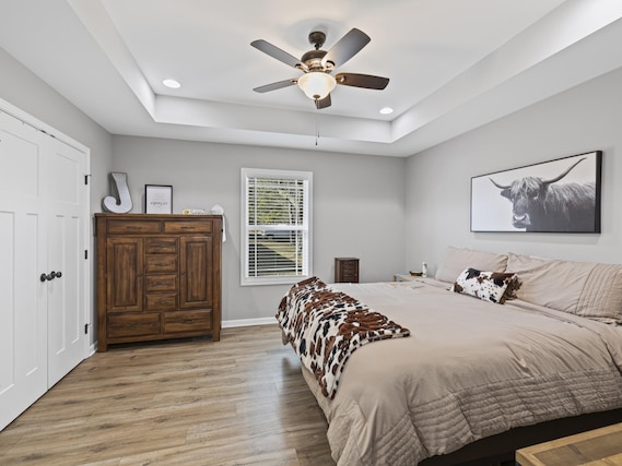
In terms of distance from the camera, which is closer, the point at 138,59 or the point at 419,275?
the point at 138,59

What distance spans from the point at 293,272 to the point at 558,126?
138 inches

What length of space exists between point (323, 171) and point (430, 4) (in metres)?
2.83

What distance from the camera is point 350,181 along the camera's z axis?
4938 mm

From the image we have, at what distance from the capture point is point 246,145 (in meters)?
4.50

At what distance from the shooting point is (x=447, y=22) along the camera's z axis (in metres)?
2.28

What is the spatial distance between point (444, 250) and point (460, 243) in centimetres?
32

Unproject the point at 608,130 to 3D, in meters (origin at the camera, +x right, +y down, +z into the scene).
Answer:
(2.31, -0.80, 2.46)

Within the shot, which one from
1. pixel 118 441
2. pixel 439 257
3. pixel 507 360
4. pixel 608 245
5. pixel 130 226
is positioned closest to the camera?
pixel 507 360

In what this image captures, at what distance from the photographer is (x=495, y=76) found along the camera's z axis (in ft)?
8.62

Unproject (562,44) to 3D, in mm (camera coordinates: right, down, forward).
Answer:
(1662, -1250, 2100)

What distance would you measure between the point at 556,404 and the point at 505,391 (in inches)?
13.4

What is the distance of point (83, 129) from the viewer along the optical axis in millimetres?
3278

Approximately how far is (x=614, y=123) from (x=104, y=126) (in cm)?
489

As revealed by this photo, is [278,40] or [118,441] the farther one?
[278,40]

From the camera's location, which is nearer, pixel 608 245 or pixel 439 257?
pixel 608 245

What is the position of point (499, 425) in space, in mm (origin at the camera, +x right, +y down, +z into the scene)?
(938, 959, 1589)

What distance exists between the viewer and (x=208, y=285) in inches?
151

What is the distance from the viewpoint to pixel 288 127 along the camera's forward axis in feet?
12.9

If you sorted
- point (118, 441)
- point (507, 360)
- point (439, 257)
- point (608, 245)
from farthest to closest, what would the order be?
point (439, 257) > point (608, 245) > point (118, 441) > point (507, 360)

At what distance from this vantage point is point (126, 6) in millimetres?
2142

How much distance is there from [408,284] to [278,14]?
2784 millimetres

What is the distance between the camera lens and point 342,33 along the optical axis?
8.00 ft
